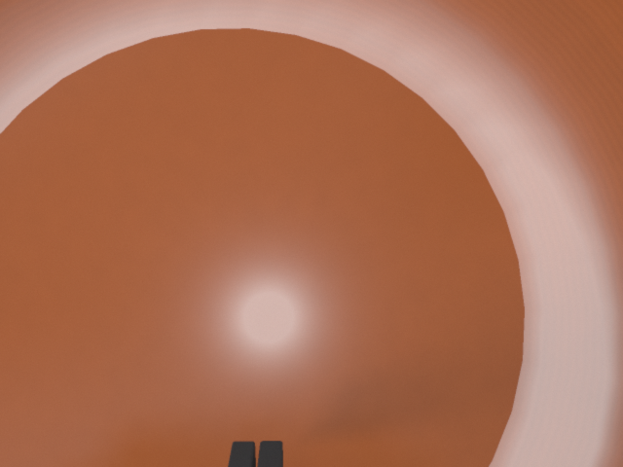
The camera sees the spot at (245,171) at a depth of 0.132 m.
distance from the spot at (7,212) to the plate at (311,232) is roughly 0.074 m
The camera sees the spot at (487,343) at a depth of 0.130 m.
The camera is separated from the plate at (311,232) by 0.131 m.
